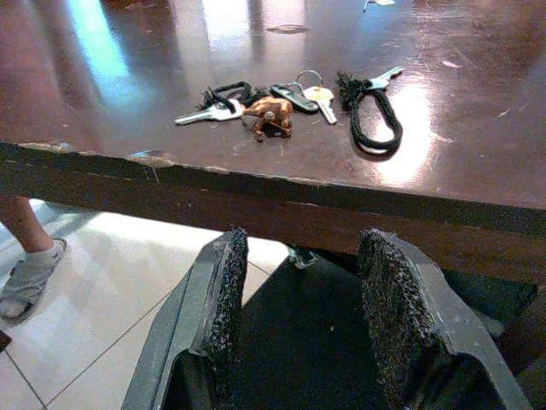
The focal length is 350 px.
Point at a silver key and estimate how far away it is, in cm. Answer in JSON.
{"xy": [217, 113], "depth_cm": 24.4}
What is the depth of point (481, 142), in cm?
20.5
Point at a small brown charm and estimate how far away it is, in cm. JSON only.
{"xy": [274, 111], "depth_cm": 22.3}
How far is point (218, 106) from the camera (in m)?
0.250
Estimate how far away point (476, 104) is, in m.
0.237
